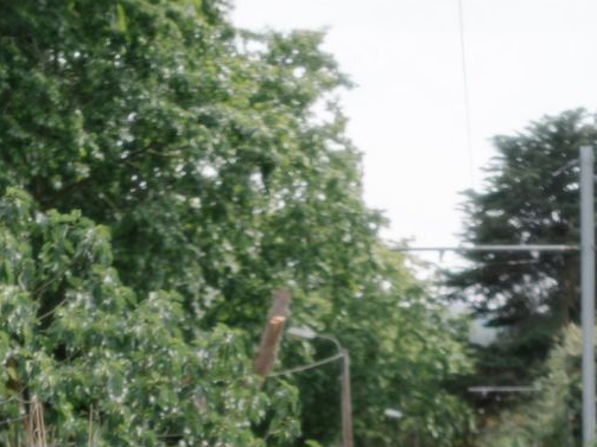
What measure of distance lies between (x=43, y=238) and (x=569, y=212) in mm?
28136

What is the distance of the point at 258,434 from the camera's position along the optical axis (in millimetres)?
34525

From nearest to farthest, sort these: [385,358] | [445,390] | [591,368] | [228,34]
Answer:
[591,368]
[228,34]
[385,358]
[445,390]

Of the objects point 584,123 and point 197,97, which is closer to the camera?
point 197,97

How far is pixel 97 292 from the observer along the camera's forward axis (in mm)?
18783

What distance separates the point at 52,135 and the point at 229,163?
259 cm

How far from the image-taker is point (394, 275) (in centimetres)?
3325

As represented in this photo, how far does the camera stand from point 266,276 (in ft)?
88.3

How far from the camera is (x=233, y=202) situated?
24.9 m

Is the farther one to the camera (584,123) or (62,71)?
(584,123)

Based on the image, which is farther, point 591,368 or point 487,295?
point 487,295

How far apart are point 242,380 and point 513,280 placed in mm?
28048

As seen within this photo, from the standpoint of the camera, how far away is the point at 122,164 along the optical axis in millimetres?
25012

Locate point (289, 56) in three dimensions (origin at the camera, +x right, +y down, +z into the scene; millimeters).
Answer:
(-163, -2869, 29828)

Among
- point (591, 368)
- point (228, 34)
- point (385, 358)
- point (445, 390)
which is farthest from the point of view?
point (445, 390)

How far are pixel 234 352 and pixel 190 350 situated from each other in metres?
0.62

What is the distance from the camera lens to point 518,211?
153ft

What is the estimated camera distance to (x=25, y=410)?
60.2 feet

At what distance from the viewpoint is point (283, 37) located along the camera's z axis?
29.7m

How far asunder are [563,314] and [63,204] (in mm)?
24172

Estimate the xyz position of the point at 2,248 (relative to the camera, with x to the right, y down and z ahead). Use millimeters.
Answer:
(-3153, 266, 18518)

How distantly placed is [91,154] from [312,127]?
4.95m

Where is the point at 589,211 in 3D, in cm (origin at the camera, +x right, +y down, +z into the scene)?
(357, -15, 2145)
